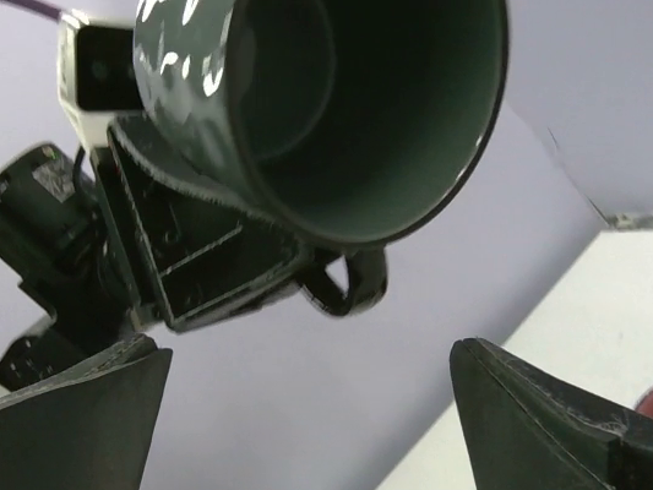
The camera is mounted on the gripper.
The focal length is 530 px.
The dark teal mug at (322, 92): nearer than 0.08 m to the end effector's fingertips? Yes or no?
no
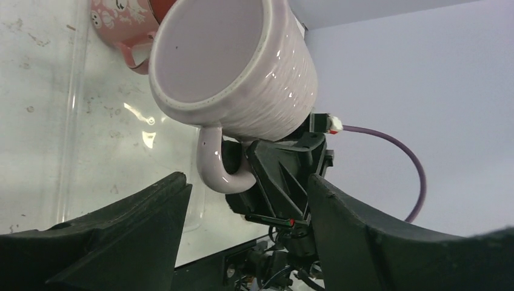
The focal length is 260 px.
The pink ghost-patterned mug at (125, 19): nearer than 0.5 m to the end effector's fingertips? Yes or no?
yes
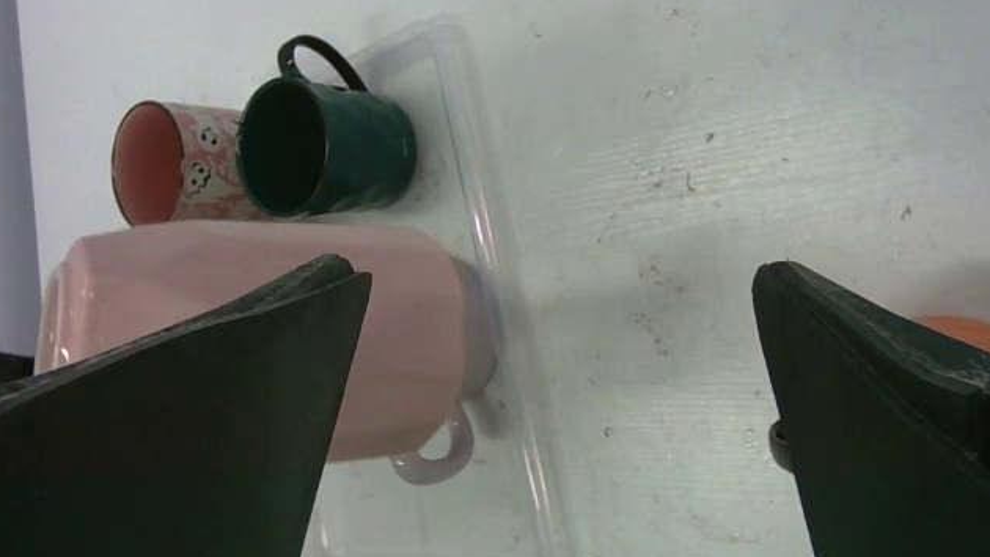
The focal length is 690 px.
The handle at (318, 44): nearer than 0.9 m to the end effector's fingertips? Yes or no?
yes
